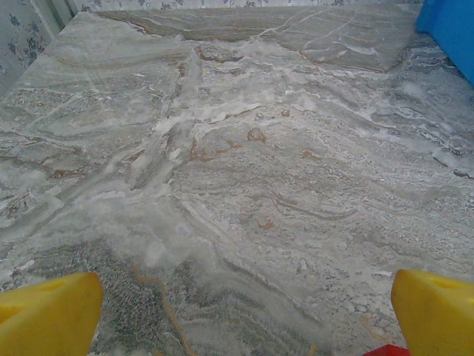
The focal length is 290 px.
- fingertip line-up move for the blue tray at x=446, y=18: right 18.7 cm, then up 9.0 cm
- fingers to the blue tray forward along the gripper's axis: 23.7 cm
